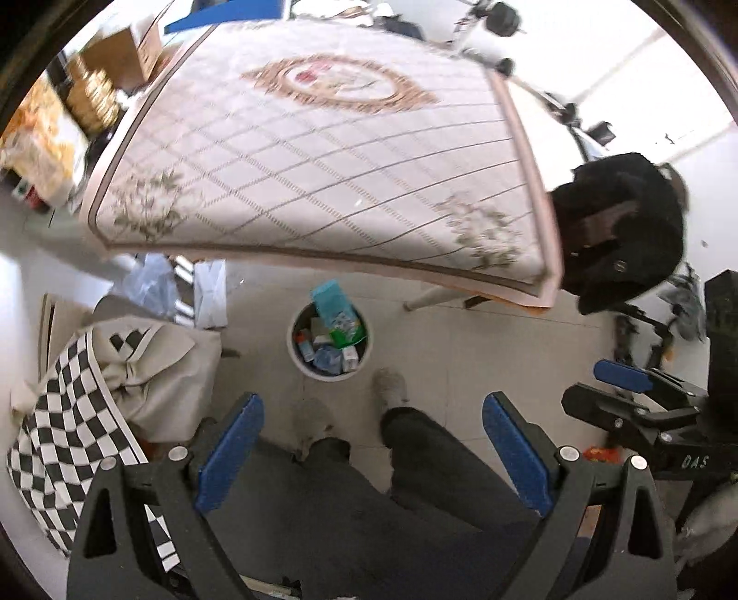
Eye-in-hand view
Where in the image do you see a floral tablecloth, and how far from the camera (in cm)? (323, 162), 36.5 cm
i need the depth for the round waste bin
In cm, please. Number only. 75.6
